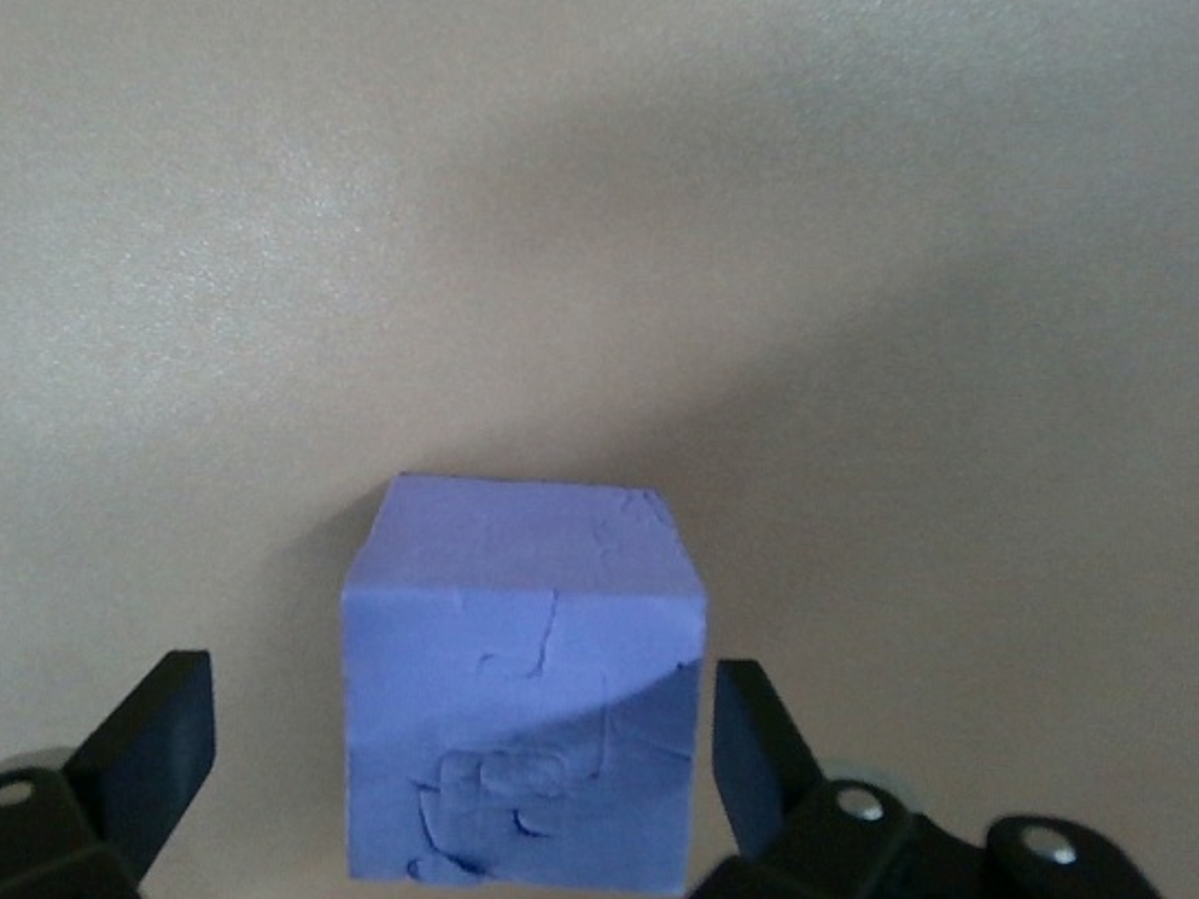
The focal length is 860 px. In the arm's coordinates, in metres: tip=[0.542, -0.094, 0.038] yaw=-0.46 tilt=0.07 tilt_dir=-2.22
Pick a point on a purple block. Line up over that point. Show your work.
Purple block: at (523, 712)
Where the gripper would land: (464, 702)
Gap right in the picture ~ 0.011 m
Gap up in the picture ~ 0.007 m
Picture right, in the arm's axes = (cos(yaw), sin(yaw)) = (cos(-0.46), sin(-0.46)) = (0.896, -0.444)
Picture up, in the arm's axes = (-sin(yaw), cos(yaw)) = (0.444, 0.896)
Move = gap right * picture right + gap up * picture up = 0.011 * (0.896, -0.444) + 0.007 * (0.444, 0.896) = (0.013, 0.001) m
New position = tip + move = (0.542, -0.094) + (0.013, 0.001) = (0.555, -0.093) m
Distance to move = sqrt(0.013**2 + 0.001**2) = 0.013 m
Already lined up (within 0.02 m)? 0.013 < 0.02, so yes
